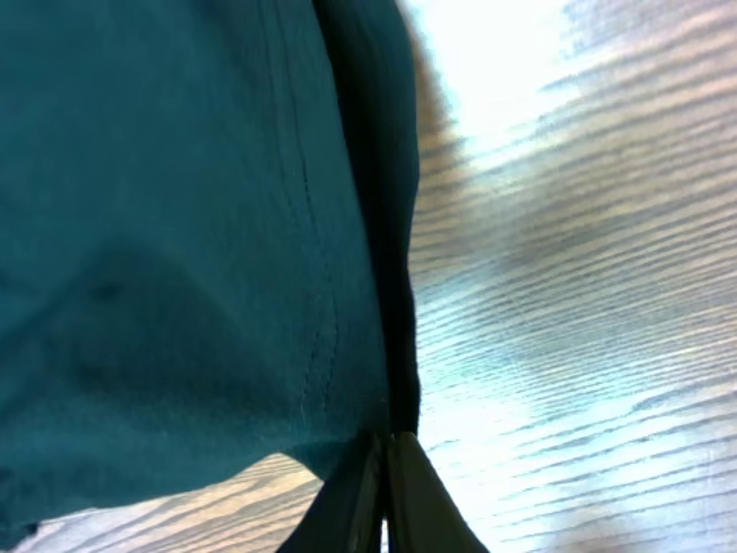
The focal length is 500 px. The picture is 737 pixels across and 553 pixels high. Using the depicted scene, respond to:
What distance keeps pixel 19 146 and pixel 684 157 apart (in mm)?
316

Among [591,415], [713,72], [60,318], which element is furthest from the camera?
[60,318]

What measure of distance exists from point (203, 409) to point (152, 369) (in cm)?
3.5

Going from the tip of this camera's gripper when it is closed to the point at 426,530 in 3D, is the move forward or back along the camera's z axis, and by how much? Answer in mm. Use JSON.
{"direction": "back", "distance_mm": 37}

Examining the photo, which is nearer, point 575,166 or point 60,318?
point 575,166

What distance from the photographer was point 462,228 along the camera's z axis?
9.67 inches

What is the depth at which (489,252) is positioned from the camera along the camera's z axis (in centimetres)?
24.6

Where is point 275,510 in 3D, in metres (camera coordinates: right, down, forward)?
(-0.061, 0.154, 0.329)

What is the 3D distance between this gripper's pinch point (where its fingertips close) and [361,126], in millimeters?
166

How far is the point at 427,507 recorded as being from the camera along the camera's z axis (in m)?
0.063

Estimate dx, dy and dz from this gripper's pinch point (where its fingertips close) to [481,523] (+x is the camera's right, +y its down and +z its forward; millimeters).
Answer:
(64, 111, 197)

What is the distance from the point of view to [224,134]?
0.234 meters

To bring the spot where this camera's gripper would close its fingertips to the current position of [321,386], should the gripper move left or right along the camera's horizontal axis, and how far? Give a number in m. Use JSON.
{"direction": "left", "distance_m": 0.026}

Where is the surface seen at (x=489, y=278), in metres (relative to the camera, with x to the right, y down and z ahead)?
(0.061, 0.001, 0.249)

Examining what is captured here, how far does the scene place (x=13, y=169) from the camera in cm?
25.8

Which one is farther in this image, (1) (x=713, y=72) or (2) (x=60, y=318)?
(2) (x=60, y=318)

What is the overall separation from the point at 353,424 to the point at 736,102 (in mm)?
225

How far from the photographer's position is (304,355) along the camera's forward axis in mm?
256

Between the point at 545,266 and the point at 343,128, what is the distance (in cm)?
11.7

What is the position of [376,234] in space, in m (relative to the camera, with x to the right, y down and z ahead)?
(0.004, -0.020, 0.232)

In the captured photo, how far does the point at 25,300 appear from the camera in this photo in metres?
0.280

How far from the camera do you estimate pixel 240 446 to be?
27.7 cm

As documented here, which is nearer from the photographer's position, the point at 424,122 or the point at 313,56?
the point at 313,56

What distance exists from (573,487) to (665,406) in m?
0.068

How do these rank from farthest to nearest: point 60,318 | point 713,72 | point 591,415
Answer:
point 60,318 > point 591,415 > point 713,72

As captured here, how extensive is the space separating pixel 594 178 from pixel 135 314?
0.242 m

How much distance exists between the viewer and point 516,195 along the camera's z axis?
234 mm
